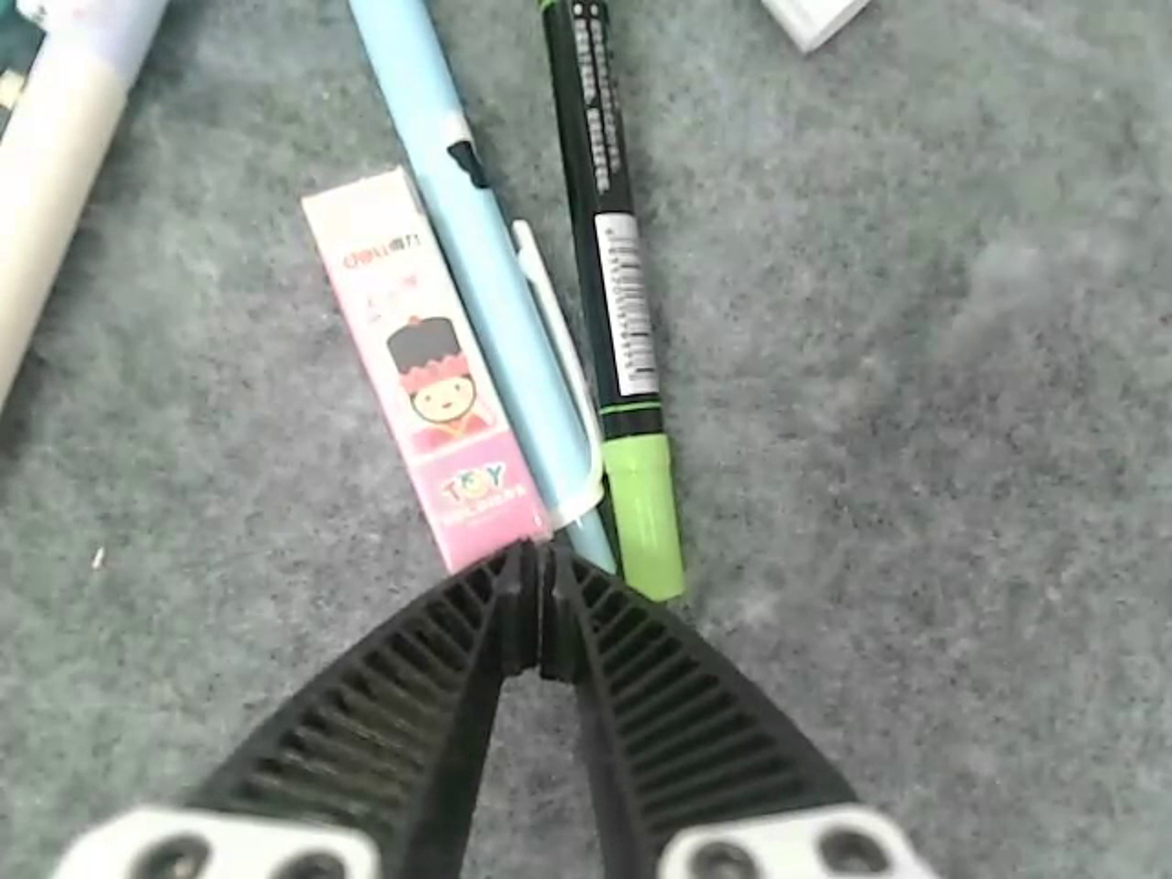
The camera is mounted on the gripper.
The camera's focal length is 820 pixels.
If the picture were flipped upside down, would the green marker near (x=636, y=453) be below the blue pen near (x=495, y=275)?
no

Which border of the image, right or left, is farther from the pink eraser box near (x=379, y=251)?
right

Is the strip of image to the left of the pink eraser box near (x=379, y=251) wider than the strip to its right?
no

